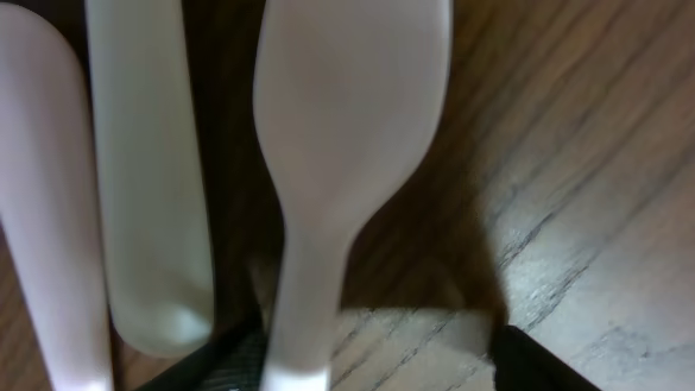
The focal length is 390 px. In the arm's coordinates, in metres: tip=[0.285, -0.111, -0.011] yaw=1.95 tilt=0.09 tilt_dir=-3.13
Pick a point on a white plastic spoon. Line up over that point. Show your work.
White plastic spoon: at (352, 61)
Going straight down, the gripper lands at: (375, 346)
Error right in the image ≈ -0.004 m
Error up in the image ≈ 0.067 m
Image right, in the arm's axes = (cos(yaw), sin(yaw)) = (cos(1.95), sin(1.95)) = (-0.370, 0.929)
Image up, in the arm's axes = (-sin(yaw), cos(yaw)) = (-0.929, -0.370)
Move = error right · image right + error up · image up = -0.004 · (-0.370, 0.929) + 0.067 · (-0.929, -0.370) = (-0.061, -0.029) m
Goal = tip + move = (0.285, -0.111) + (-0.061, -0.029) = (0.224, -0.140) m
Distance to move = √((-0.061)² + (-0.029)²) = 0.068 m
Lined up already (within 0.02 m)? 0.068 ≥ 0.02, so no
